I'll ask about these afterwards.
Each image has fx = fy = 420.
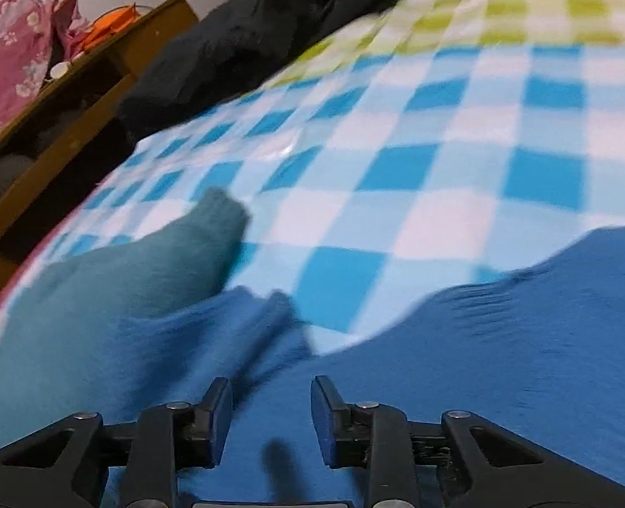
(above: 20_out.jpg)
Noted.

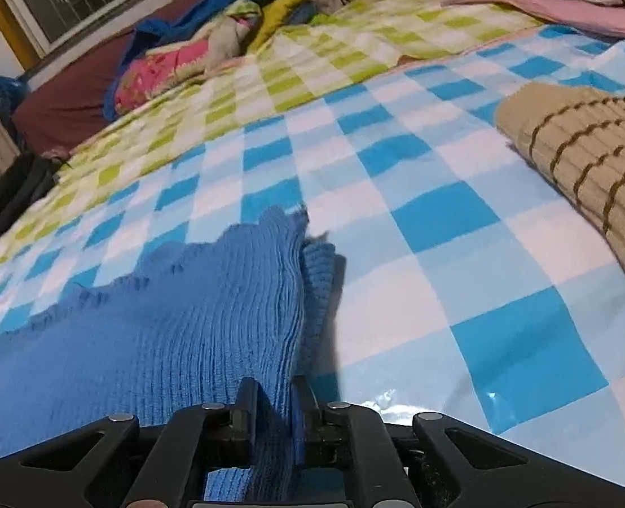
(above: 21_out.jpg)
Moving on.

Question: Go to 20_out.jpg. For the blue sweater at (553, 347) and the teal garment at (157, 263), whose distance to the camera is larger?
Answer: The teal garment

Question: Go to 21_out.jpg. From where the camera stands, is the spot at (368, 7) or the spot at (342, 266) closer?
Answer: The spot at (342, 266)

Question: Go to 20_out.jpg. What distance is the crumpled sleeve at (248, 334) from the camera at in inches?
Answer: 8.8in

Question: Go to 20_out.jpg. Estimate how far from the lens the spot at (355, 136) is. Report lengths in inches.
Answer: 14.8in

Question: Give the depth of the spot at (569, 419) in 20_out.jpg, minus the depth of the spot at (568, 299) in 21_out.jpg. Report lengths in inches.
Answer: -1.4in

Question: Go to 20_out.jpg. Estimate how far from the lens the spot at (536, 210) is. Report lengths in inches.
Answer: 9.1in

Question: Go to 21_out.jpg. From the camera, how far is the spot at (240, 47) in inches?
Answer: 61.1in

